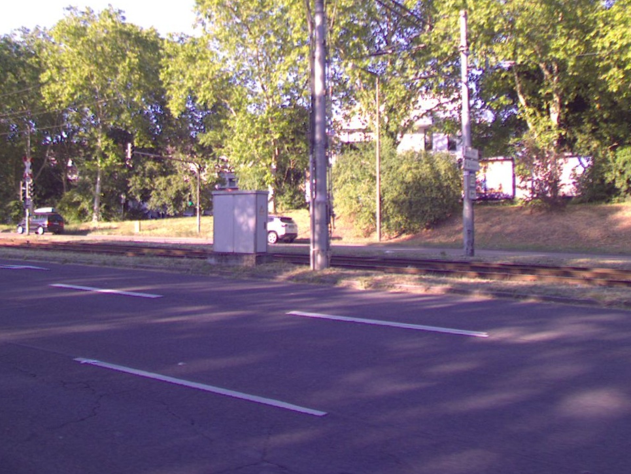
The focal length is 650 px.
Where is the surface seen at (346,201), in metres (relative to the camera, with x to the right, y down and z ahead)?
(1.89, -2.15, 40.24)

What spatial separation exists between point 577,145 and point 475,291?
3357cm

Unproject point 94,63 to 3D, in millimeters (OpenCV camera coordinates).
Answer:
(-19768, -15058, 56171)

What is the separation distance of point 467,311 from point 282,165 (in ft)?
147

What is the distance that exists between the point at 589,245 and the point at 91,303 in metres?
29.0

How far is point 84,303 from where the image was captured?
11.1m

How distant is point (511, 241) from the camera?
36.7 metres

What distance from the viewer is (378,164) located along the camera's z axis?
39.0 meters

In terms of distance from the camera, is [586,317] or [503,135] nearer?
[586,317]

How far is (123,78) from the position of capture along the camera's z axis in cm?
5356

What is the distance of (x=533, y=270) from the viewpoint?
19.0 metres

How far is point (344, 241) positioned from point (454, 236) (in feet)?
22.6

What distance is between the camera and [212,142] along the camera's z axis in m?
55.2

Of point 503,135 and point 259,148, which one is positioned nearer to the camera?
point 503,135

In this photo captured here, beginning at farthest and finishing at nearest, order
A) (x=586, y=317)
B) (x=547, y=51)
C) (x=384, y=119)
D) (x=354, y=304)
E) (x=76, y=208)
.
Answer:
1. (x=76, y=208)
2. (x=384, y=119)
3. (x=547, y=51)
4. (x=354, y=304)
5. (x=586, y=317)

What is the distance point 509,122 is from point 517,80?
3.02 meters

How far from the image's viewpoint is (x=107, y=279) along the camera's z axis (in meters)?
15.3

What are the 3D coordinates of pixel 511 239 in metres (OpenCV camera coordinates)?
(10.69, 0.11, 36.89)

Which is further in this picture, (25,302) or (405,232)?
(405,232)

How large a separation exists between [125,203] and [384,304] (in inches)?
2265

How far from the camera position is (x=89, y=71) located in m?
55.8

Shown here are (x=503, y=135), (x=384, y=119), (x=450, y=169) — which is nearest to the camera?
(x=450, y=169)

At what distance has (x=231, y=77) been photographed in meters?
44.8
